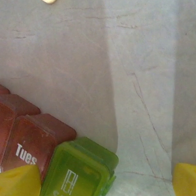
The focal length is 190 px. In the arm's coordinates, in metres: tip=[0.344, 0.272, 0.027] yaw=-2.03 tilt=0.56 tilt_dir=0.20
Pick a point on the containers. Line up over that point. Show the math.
Containers: pixel (31, 145)
Going straight down, the gripper lands at: (105, 174)
Error right in the picture ≈ -0.036 m
Error up in the picture ≈ 0.014 m
Picture right, in the arm's axes = (cos(yaw), sin(yaw)) = (cos(-2.03), sin(-2.03)) = (-0.443, -0.896)
Picture up, in the arm's axes = (-sin(yaw), cos(yaw)) = (0.896, -0.443)
Move = error right × picture right + error up × picture up = -0.036 × (-0.443, -0.896) + 0.014 × (0.896, -0.443) = (0.028, 0.026) m
Goal = tip + move = (0.344, 0.272) + (0.028, 0.026) = (0.372, 0.298) m
Distance to move = √(0.028² + 0.026²) = 0.038 m
Lined up to begin with (within 0.02 m)? 0.038 ≥ 0.02, so no
